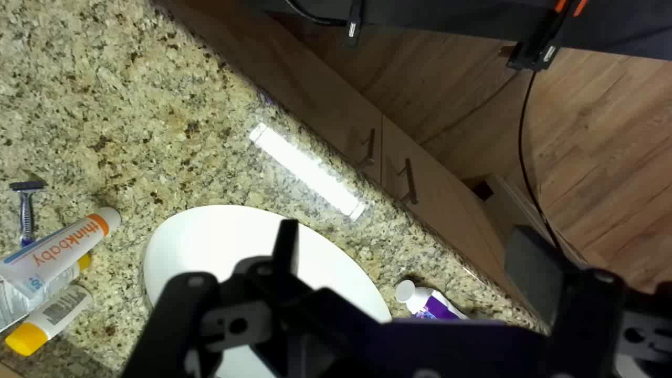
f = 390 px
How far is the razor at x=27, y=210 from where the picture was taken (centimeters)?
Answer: 55.7 cm, roughly.
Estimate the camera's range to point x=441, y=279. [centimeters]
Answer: 51.3 cm or so.
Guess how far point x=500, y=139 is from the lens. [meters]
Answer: Close to 1.320 m.
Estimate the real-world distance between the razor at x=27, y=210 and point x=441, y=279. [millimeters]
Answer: It comes to 596 mm.
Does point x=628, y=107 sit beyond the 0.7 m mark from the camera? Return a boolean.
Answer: True
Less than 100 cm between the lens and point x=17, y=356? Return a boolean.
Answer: True
